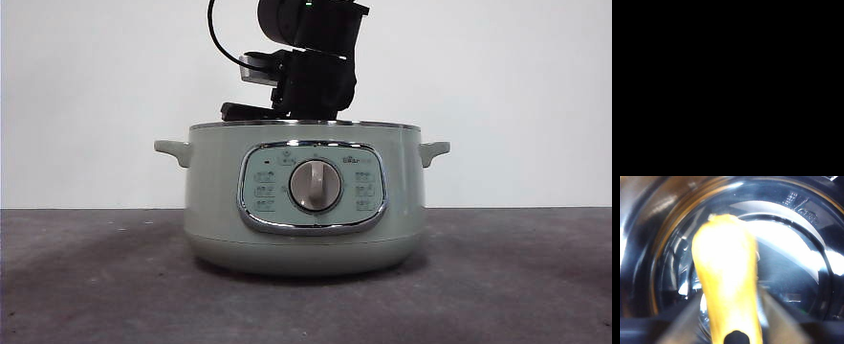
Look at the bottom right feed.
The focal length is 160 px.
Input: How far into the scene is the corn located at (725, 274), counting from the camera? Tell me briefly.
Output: Measured from the camera, the corn located at (725, 274) is 10.2 centimeters away.
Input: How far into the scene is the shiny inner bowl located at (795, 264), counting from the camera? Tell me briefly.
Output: Measured from the camera, the shiny inner bowl located at (795, 264) is 15.7 centimeters away.
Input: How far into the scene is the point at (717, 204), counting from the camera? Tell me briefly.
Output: Measured from the camera, the point at (717, 204) is 12.5 centimeters away.
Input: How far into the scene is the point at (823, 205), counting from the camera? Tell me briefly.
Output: Measured from the camera, the point at (823, 205) is 13.2 centimeters away.
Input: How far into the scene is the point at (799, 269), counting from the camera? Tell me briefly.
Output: Measured from the camera, the point at (799, 269) is 15.9 centimeters away.
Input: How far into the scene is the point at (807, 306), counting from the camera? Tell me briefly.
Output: Measured from the camera, the point at (807, 306) is 15.9 centimeters away.
